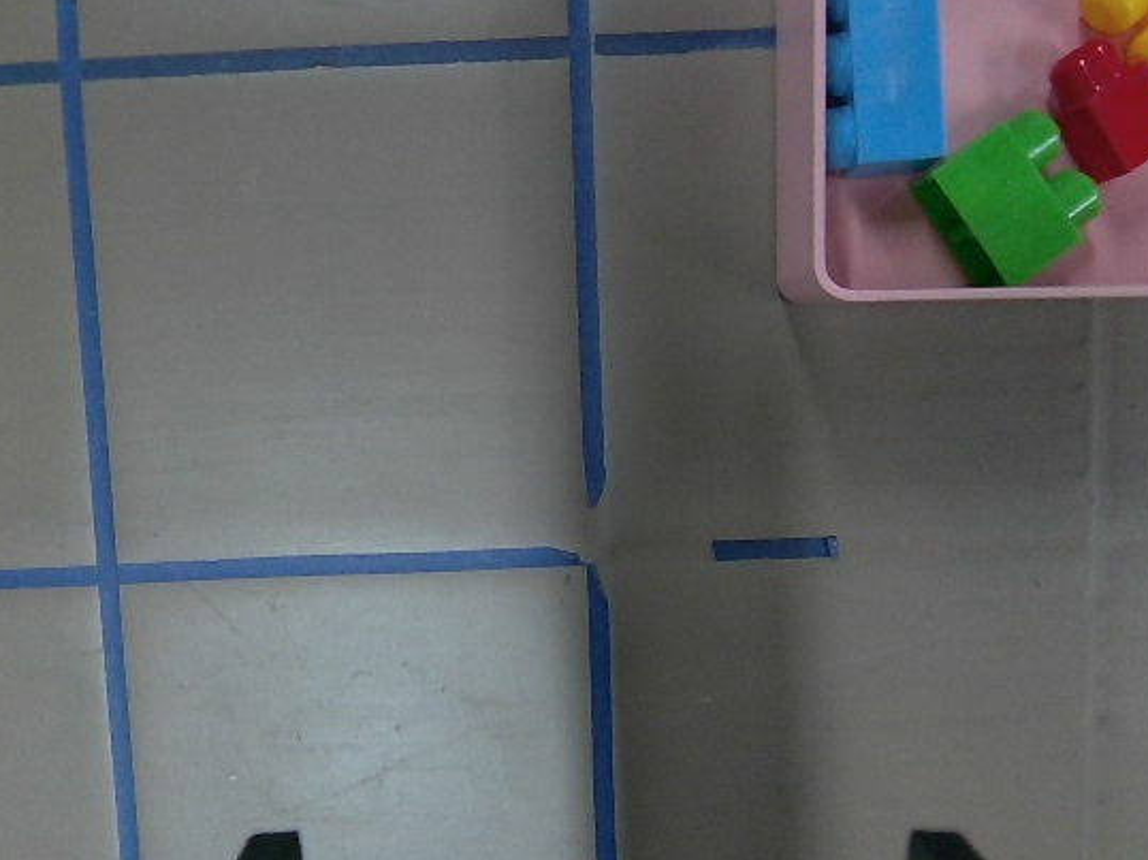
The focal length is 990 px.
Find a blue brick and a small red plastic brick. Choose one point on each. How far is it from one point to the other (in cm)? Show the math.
Blue brick: at (886, 114), depth: about 42.4 cm
Small red plastic brick: at (1114, 114), depth: about 42.3 cm
Difference in the image plane: about 9.8 cm
Depth difference = 42.4 - 42.3 = 0.1 cm
Distance = sqrt(difference in the image plane^2 + depth difference^2) = sqrt(9.8^2 + 0.1^2) = 9.8 cm
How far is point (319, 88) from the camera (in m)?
0.463
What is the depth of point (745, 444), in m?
0.474
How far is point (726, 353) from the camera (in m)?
0.470
